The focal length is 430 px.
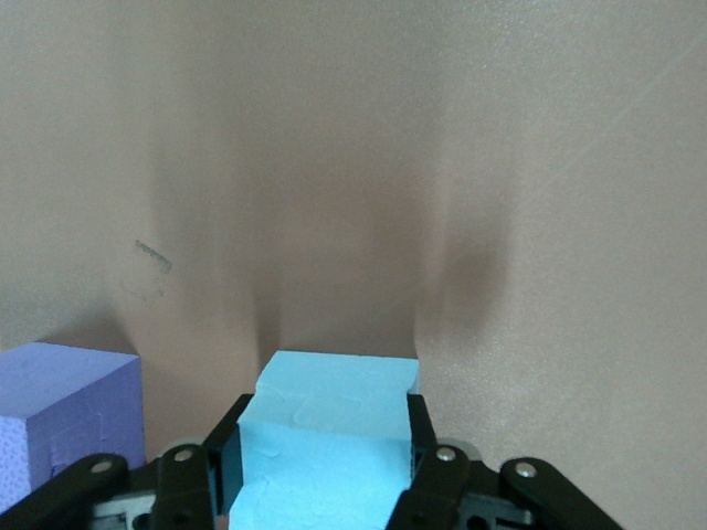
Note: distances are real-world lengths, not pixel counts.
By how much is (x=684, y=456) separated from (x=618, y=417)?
0.095 ft

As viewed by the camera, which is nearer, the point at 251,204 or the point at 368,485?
the point at 368,485

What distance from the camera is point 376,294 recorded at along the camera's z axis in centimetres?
17.6

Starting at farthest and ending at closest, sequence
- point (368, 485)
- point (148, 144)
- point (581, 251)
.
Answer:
1. point (148, 144)
2. point (581, 251)
3. point (368, 485)

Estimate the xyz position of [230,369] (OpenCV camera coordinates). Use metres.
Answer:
(-0.057, 0.045, 0.193)

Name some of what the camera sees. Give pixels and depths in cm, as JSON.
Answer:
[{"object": "light blue cube", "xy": [331, 425], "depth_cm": 13.1}]

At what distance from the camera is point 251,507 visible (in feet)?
0.443

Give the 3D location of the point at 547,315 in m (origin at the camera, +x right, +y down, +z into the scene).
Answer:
(0.074, 0.018, 0.166)

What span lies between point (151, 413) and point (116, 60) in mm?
159

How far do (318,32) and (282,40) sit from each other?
15 millimetres

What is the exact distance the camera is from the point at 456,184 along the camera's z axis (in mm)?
163

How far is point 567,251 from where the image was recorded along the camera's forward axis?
0.161 meters

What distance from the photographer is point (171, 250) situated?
7.38 inches

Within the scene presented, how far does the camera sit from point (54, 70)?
18.1 cm

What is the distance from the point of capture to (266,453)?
0.131m

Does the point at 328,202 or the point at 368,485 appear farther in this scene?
the point at 328,202

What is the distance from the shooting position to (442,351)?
0.176m

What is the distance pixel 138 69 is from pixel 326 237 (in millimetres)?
104
